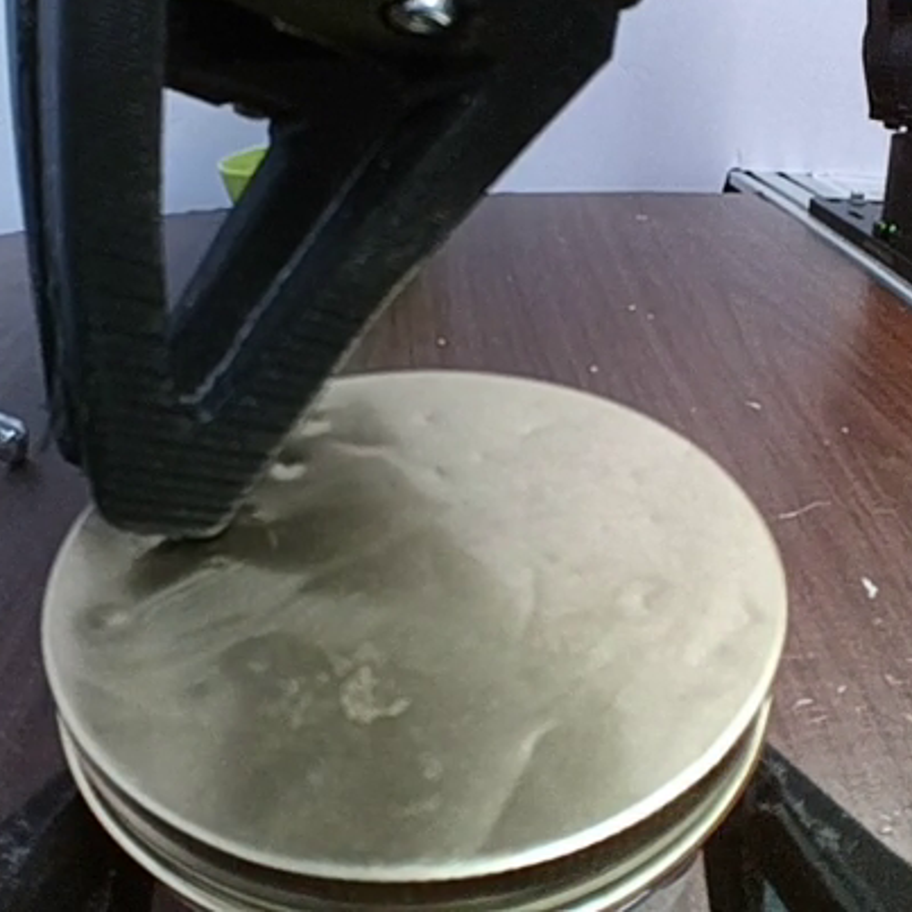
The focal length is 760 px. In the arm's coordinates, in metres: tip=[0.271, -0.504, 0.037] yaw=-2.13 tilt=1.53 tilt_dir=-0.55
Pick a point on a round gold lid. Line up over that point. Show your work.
Round gold lid: pixel (483, 627)
Going straight down, the gripper lands at: (427, 786)
Gap right in the picture ≈ 0.008 m
Gap up in the picture ≈ -0.006 m, ignoring height (the point only appears above the landing spot because of the viewpoint)
Picture right, in the arm's axes = (cos(yaw), sin(yaw)) = (cos(-2.13), sin(-2.13)) = (-0.531, -0.848)
Picture up, in the arm's axes = (-sin(yaw), cos(yaw)) = (0.848, -0.531)
Move = gap right × picture right + gap up × picture up = 0.008 × (-0.531, -0.848) + (-0.006) × (0.848, -0.531) = (-0.009, -0.004) m
Goal = tip + move = (0.271, -0.504) + (-0.009, -0.004) = (0.262, -0.508) m
Length of the move = √((-0.009)² + (-0.004)²) = 0.010 m
Lined up to begin with (within 0.02 m)? 0.010 < 0.02, so yes
